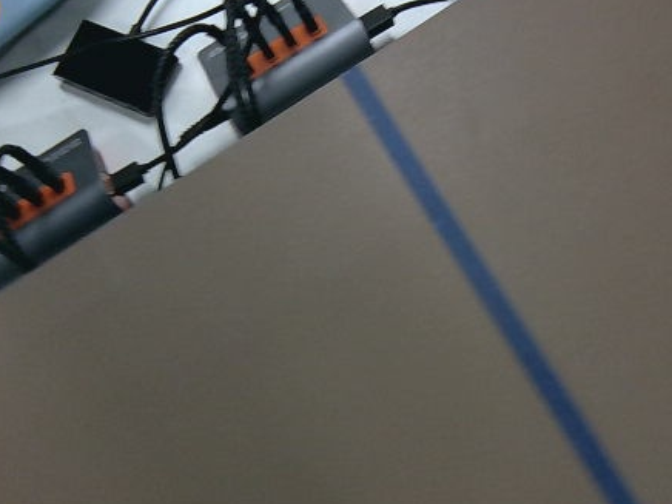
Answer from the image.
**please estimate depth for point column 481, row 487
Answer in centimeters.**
Roughly 28.0 centimeters from the viewpoint.

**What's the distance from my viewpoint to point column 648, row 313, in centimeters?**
Point column 648, row 313 sits about 28.3 centimeters away.

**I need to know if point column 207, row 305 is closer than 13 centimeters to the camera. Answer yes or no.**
No.

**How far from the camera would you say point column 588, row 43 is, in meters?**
It's about 0.312 meters away.

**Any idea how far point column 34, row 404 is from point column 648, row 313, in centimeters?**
roughly 26.2 centimeters

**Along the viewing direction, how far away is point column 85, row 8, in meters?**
It's roughly 0.470 meters from the lens.

